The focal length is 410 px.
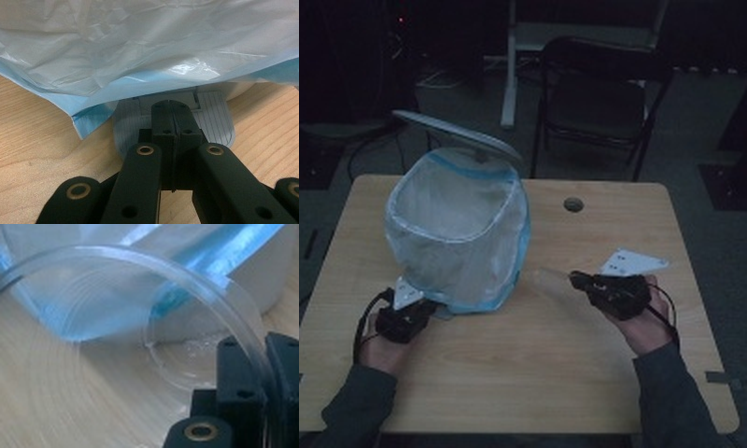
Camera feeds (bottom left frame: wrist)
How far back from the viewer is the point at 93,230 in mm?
197

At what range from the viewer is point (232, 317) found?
0.310 feet

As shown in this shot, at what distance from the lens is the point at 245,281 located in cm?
28.3

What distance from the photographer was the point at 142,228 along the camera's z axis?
194mm

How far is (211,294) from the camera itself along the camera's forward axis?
0.096 metres

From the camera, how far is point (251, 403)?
3.02 inches
